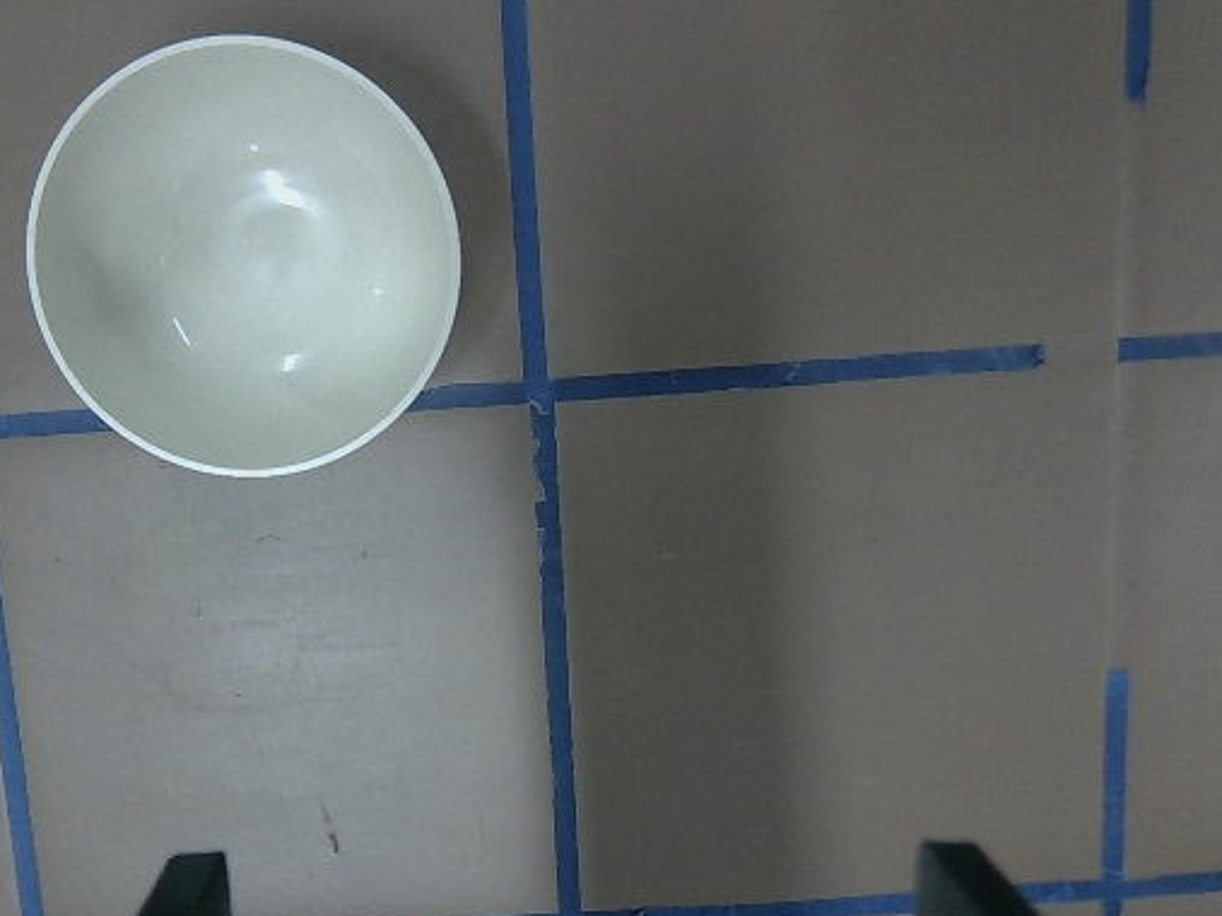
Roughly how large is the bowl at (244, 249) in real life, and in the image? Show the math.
True size: about 15.6 cm
Edges: (243, 37), (243, 473)
Apparent size = 473 - 37 = 436 px
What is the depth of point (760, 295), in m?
0.45
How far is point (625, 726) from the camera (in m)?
0.48
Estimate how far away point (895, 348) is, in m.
0.46
